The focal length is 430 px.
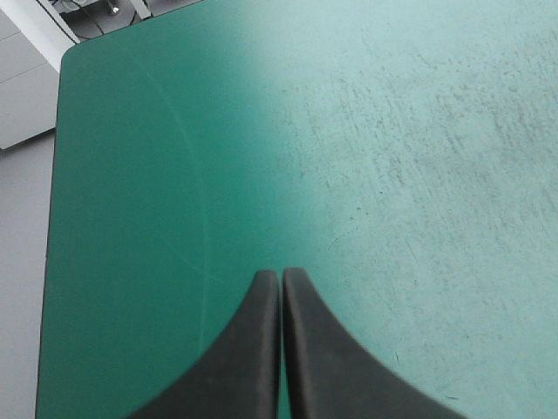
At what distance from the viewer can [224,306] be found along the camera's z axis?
0.44 m

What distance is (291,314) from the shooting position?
9.2 cm

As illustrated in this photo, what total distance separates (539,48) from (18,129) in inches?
70.82

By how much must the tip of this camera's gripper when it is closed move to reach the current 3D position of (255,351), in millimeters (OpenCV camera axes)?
(-5, -2, -43)

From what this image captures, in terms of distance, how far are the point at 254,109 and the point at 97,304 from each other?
11.65 inches

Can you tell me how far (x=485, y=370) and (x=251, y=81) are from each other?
1.385 feet

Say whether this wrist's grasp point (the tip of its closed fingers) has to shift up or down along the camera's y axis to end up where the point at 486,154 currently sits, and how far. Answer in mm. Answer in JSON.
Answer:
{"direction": "up", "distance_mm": 67}

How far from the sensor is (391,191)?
1.509 ft

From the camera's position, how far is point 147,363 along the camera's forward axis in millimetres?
436

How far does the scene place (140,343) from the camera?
448 millimetres

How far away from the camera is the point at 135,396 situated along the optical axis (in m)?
0.42

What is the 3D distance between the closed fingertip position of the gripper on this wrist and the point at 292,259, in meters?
0.33

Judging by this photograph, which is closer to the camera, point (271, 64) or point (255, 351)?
point (255, 351)

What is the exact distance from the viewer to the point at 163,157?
21.88 inches

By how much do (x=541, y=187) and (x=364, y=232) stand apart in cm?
17.5

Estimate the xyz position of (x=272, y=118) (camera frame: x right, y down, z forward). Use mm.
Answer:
(-4, -88, 545)

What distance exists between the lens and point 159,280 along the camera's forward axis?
476 mm

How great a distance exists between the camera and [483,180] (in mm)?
443

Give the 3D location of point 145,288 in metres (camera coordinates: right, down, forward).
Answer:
(-0.143, 0.110, 0.475)

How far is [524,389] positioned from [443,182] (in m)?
0.20

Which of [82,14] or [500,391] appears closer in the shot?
[500,391]

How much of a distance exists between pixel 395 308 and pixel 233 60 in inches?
15.56

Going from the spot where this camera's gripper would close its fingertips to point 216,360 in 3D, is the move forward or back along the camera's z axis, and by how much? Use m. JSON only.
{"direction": "back", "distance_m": 0.045}

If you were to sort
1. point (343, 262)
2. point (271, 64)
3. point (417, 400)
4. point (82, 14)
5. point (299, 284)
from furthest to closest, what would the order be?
point (82, 14)
point (271, 64)
point (343, 262)
point (299, 284)
point (417, 400)

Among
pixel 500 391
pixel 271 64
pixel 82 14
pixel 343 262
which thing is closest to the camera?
pixel 500 391

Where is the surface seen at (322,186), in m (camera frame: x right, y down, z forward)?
(0.052, -0.002, 0.482)

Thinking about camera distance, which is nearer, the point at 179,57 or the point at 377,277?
the point at 377,277
